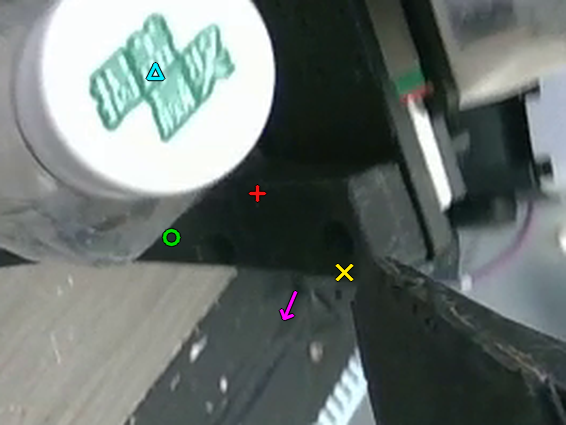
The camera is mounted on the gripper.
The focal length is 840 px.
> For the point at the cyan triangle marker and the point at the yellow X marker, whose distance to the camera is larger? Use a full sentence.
Of the point at the cyan triangle marker and the point at the yellow X marker, the more remote from the camera is the point at the yellow X marker.
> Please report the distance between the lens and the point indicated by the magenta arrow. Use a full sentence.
The distance between the camera and the point indicated by the magenta arrow comes out to 56.1 centimeters.
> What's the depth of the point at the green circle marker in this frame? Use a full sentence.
Seen from the camera, the point at the green circle marker lies at a depth of 18.8 centimeters.
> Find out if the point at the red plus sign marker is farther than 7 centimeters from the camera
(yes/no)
yes
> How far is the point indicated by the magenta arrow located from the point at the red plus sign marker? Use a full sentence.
As the crow flies, the point indicated by the magenta arrow to the point at the red plus sign marker is 39.6 centimeters.
